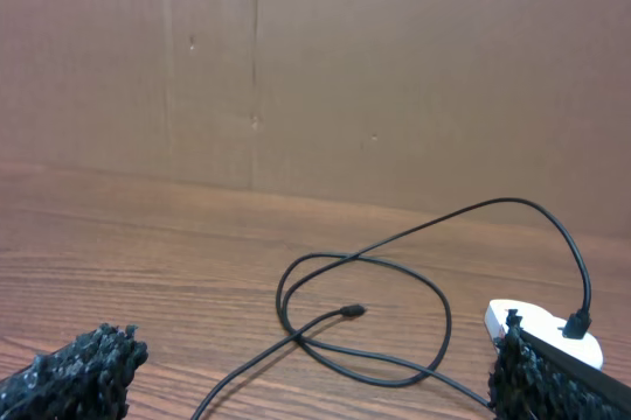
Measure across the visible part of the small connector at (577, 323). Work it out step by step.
True span ≈ 2.3 cm
Edge pixels: (571, 337), (584, 311)
Apparent span = sqrt((584 - 571)^2 + (337 - 311)^2) = 29 px
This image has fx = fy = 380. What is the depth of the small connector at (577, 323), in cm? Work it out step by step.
Depth = focal length * true span / apparent span = 380 * 2.3 / 29 = 30.1 cm
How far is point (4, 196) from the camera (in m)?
0.556
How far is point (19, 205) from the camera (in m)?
0.534
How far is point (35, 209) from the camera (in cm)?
53.0
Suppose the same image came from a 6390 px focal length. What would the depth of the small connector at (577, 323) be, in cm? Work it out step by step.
Depth = focal length * true span / apparent span = 6390 * 2.3 / 29 = 506.8 cm
